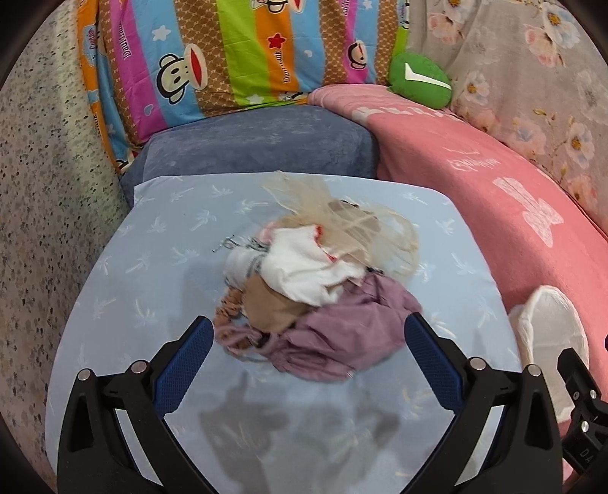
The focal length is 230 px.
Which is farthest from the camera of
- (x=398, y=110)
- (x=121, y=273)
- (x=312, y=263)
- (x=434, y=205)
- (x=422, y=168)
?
(x=398, y=110)

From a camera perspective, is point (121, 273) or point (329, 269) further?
point (121, 273)

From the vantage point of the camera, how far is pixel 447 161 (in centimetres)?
46.3

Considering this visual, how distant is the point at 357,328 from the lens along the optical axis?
0.189 meters

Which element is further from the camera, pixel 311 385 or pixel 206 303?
pixel 206 303

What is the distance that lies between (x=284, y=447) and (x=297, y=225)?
0.217 meters

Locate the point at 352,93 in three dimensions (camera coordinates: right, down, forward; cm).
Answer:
(17.7, -63.8, 79.9)

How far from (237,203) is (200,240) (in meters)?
0.097

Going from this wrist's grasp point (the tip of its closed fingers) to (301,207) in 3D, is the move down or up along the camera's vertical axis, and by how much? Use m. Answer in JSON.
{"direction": "up", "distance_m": 0.076}

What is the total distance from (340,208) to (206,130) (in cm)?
65.6

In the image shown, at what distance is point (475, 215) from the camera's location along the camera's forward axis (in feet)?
1.362

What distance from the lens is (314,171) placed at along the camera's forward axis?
662 mm

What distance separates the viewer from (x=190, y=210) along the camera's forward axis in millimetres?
368

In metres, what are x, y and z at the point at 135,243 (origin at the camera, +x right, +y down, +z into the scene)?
(-0.291, -0.009, 0.313)

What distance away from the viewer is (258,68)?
2.129 feet

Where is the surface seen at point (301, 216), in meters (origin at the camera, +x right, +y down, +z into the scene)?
(-0.008, -0.032, 0.230)

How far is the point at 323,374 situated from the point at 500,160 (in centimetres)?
82.1

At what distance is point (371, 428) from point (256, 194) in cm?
38.0

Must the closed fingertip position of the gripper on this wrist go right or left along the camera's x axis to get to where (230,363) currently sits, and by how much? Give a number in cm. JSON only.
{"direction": "left", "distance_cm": 7.9}

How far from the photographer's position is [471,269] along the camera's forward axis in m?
0.301

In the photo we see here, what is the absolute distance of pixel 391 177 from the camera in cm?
66.7

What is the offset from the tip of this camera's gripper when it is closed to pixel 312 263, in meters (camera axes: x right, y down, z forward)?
(0.003, -0.022, 0.076)

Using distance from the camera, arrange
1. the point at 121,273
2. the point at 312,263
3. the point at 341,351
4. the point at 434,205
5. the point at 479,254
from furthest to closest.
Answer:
1. the point at 434,205
2. the point at 479,254
3. the point at 121,273
4. the point at 312,263
5. the point at 341,351

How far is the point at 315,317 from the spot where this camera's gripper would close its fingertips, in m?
0.067

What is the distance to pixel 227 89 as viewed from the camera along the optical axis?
0.667 metres

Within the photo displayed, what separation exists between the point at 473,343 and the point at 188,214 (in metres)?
0.468
